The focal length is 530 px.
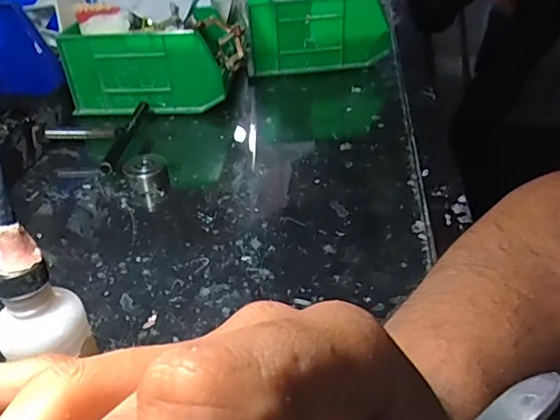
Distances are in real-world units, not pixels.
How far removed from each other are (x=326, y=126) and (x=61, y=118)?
306mm

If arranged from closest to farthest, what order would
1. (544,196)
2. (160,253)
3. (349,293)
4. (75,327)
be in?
1. (75,327)
2. (544,196)
3. (349,293)
4. (160,253)

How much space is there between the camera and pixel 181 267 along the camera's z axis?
1.172 feet

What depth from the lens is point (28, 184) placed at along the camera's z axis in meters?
0.454

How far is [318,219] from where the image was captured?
0.391 meters

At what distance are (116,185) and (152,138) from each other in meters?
0.097

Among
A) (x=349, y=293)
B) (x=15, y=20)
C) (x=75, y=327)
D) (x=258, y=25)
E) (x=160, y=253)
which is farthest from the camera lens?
(x=258, y=25)

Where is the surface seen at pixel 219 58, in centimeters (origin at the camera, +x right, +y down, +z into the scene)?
(-6.4, -16.2, 56.5)

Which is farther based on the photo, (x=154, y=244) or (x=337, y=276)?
(x=154, y=244)

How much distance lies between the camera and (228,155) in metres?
0.479

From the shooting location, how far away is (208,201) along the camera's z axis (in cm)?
42.1

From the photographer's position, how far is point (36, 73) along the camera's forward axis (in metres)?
0.554

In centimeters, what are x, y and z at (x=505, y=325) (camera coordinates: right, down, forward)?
(8.8, 4.5, 21.3)

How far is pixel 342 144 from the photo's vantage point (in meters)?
0.481

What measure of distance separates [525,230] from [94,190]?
32.8cm

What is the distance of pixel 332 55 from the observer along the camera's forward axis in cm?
62.9

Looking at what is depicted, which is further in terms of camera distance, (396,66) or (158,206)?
(396,66)

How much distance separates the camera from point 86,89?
54.9 cm

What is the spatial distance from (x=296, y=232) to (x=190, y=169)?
0.428ft

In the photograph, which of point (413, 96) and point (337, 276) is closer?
point (337, 276)

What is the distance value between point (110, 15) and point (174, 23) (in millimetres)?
65

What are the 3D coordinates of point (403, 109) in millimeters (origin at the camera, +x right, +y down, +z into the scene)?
(125, -102, 539)
